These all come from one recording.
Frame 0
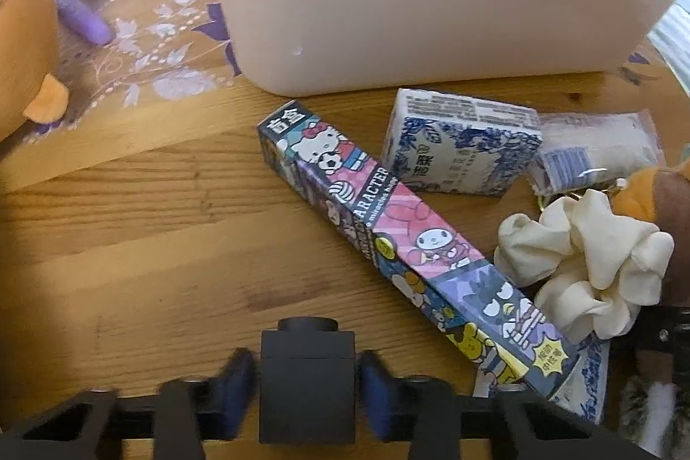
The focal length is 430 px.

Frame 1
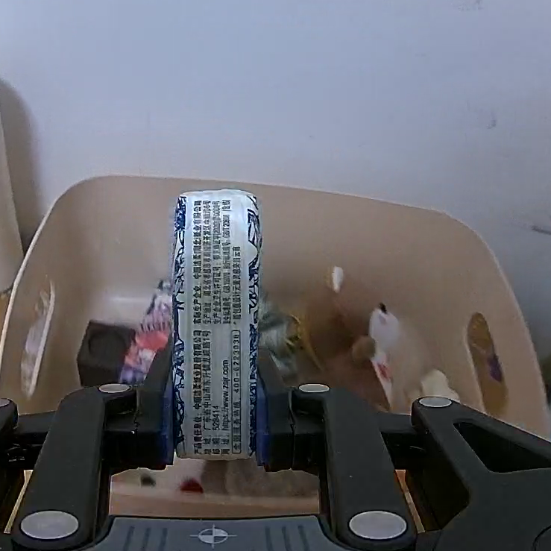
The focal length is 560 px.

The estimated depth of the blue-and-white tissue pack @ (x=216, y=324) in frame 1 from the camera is 12.5 cm.
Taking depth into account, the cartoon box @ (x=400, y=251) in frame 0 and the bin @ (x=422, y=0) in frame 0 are 10.2 cm apart.
